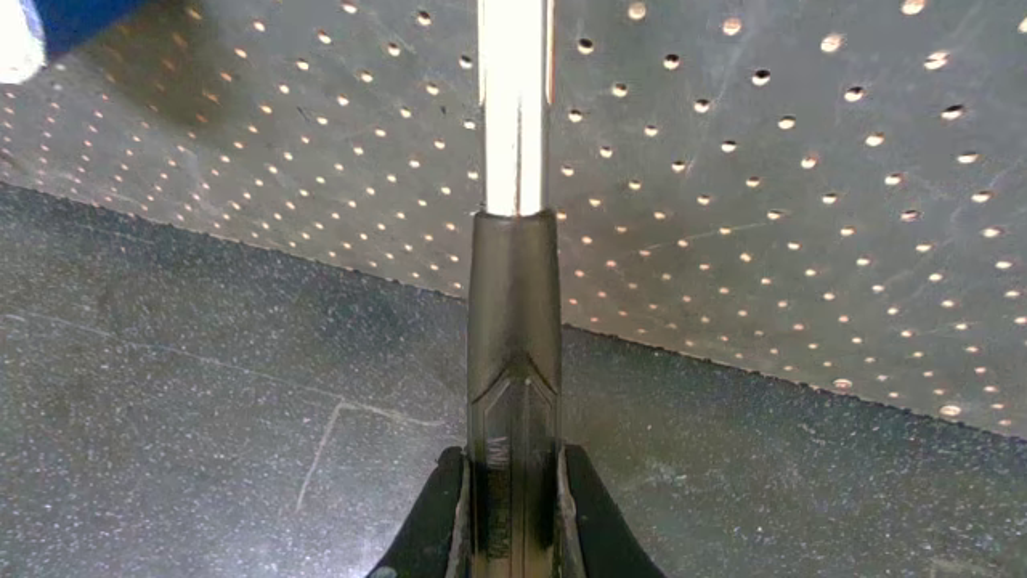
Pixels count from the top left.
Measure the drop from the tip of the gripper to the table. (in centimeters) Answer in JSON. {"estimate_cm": 17.8}
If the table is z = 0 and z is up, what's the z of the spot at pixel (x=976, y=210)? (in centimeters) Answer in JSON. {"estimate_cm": 13.4}
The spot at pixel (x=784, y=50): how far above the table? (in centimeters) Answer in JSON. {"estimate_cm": 17.4}
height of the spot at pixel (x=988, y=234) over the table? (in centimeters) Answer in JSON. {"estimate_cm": 12.6}
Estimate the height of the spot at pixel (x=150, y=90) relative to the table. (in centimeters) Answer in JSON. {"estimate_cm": 11.2}
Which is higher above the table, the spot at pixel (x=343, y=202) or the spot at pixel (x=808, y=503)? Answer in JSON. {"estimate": "spot at pixel (x=343, y=202)"}
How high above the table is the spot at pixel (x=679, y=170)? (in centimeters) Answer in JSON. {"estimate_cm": 12.7}
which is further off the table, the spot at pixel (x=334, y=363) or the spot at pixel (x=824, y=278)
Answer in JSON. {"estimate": "spot at pixel (x=824, y=278)"}
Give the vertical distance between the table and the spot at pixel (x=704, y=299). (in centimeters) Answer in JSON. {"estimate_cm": 5.6}
